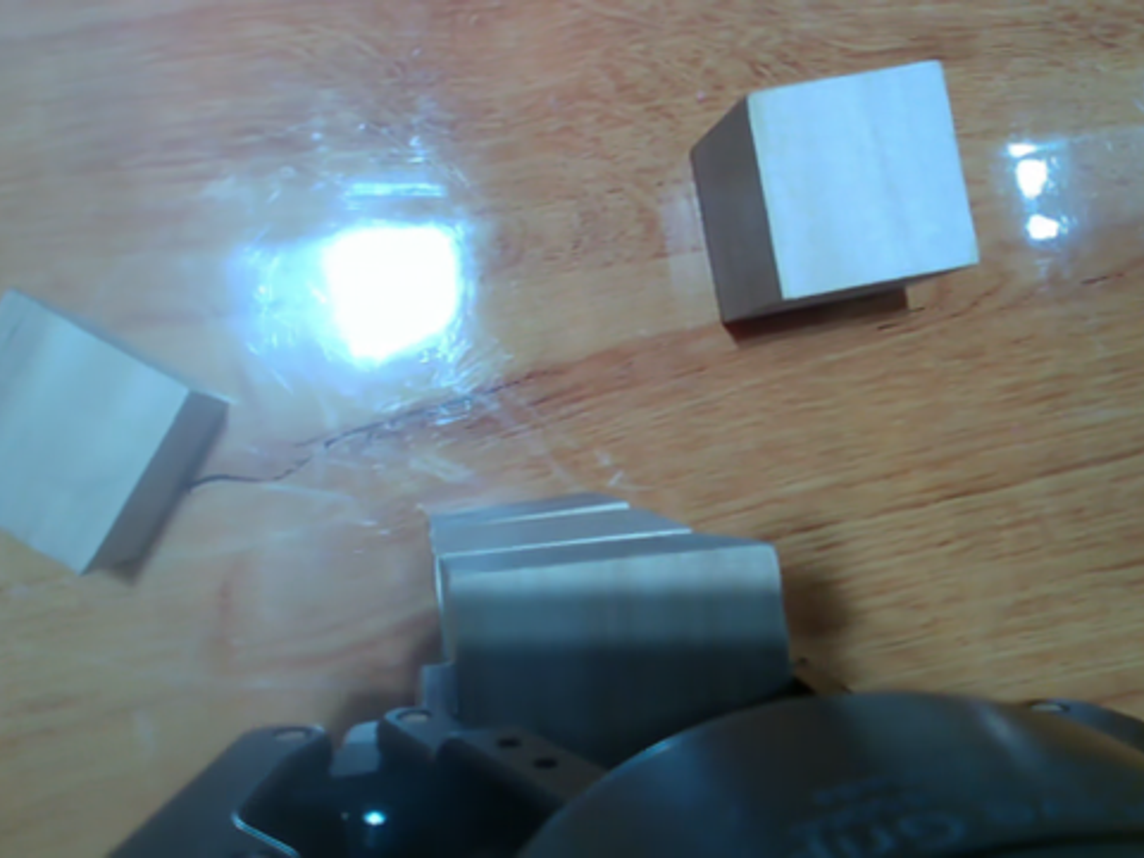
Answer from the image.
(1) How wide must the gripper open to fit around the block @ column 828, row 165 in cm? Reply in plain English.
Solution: To grasp the block @ column 828, row 165, the gripper must open about 7.7 centimeters.
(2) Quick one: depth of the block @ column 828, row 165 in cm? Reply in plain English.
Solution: Measured from the camera, the block @ column 828, row 165 is 31.0 centimeters away.
